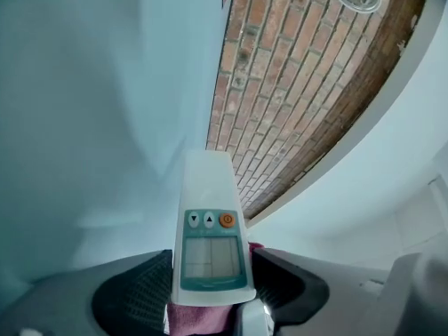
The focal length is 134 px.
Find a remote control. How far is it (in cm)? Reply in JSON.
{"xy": [209, 236], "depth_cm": 9.1}
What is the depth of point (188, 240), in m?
0.088
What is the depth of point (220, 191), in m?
0.107
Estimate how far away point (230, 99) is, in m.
0.497
